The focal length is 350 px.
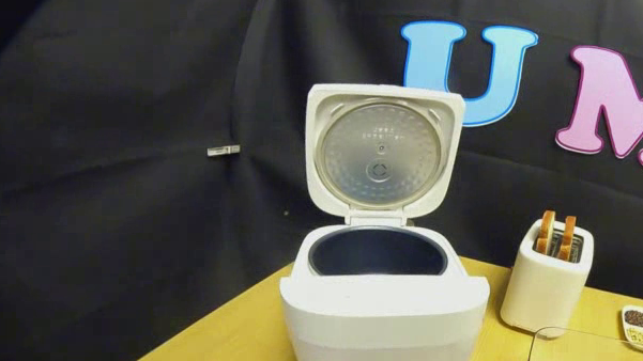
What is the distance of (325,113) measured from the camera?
514 mm

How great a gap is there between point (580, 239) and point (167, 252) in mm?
1024

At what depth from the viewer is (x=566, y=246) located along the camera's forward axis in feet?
1.36

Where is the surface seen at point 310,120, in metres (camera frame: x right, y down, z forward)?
(-0.020, -0.103, 0.514)

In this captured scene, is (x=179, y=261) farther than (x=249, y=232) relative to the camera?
No

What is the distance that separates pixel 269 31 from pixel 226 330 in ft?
2.96

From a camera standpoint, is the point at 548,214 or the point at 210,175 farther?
the point at 210,175

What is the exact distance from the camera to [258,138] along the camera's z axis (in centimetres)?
102.5

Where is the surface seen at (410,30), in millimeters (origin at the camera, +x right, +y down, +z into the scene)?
(180, -438, 775)

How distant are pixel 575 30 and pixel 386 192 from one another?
0.60 meters

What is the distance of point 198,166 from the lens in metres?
0.97

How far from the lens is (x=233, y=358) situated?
452 millimetres

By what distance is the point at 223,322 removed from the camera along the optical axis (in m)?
0.55

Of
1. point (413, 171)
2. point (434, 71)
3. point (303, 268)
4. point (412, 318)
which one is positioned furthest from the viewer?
point (434, 71)

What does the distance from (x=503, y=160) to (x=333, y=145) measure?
0.41m

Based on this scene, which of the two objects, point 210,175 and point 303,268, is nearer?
point 303,268

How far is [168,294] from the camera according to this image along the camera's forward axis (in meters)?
0.92

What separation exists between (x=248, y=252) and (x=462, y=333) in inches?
35.32

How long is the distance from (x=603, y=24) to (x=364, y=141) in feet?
2.06

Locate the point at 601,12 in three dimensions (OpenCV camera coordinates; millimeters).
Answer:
(549, -496, 500)

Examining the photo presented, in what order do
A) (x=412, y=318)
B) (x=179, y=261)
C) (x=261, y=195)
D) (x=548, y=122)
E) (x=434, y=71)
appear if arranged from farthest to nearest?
(x=261, y=195) → (x=179, y=261) → (x=434, y=71) → (x=548, y=122) → (x=412, y=318)

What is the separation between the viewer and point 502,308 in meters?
0.49

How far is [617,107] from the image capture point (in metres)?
0.52
